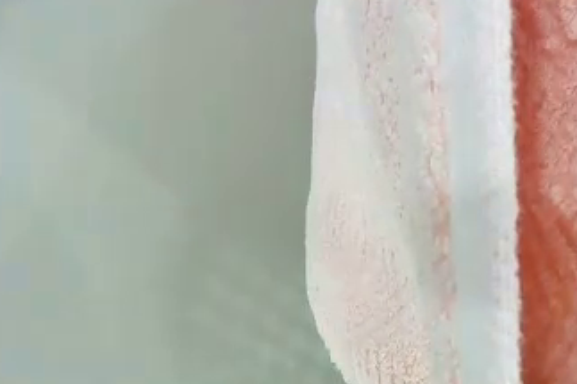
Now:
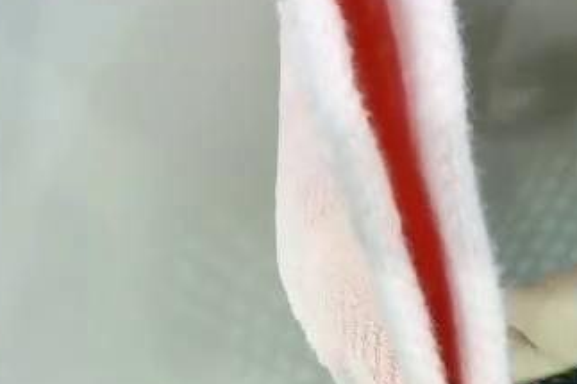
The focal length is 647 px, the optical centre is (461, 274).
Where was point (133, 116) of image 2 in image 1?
[164, 117]
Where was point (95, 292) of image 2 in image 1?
[116, 302]
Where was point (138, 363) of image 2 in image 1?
[160, 380]
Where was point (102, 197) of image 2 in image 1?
[128, 201]
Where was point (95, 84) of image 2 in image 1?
[125, 81]
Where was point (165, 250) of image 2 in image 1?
[193, 260]
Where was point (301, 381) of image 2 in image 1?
out of view
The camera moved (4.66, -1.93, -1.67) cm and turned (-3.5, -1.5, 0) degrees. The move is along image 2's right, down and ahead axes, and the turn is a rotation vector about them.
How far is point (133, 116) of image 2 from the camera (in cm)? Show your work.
In image 1: (164, 117)
Lens distortion: too large to triangulate
Depth by eye ≈ 44.1 cm
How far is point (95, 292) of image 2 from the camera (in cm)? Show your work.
In image 1: (116, 302)
Lens distortion: too large to triangulate
Depth by eye ≈ 46.6 cm
